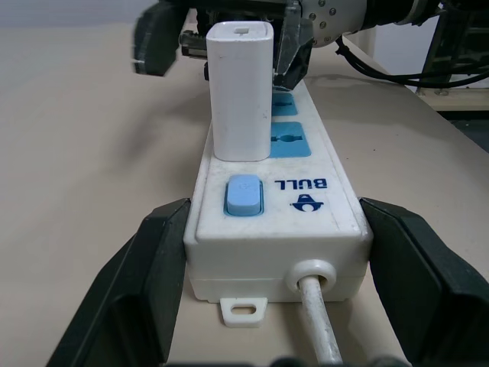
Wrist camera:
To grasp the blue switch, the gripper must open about 1.2 cm.
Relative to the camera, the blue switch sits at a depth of 9.8 cm.
